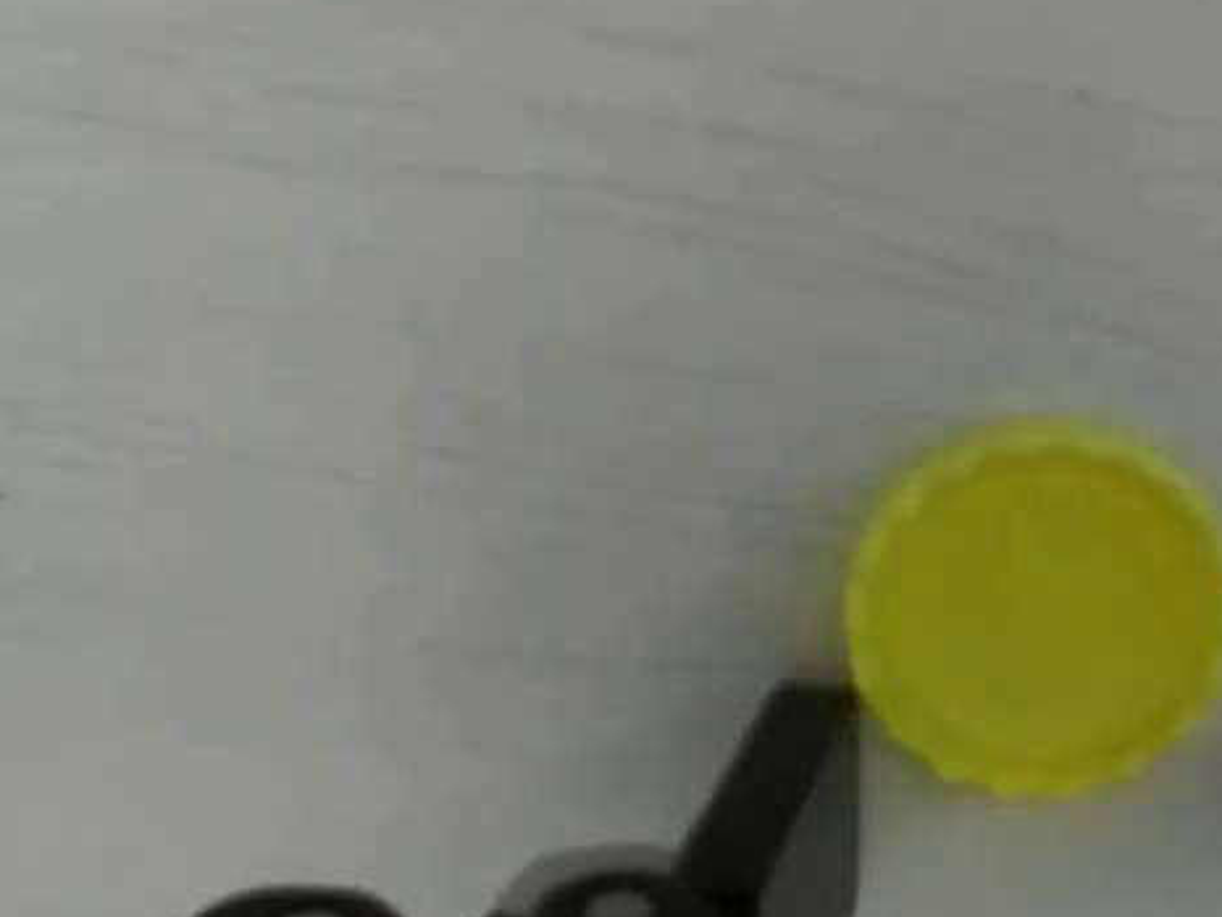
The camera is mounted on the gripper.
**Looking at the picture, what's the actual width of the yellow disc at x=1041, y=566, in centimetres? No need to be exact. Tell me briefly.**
The width of the yellow disc at x=1041, y=566 is 3 cm.

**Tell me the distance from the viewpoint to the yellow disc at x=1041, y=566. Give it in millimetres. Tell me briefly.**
Relative to the camera, the yellow disc at x=1041, y=566 sits at a depth of 156 mm.

